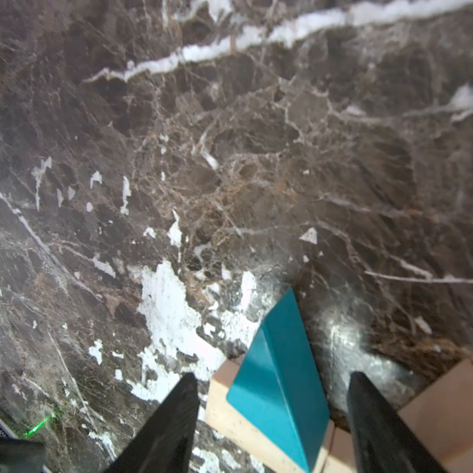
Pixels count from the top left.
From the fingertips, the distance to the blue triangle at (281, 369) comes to 0.8 centimeters.
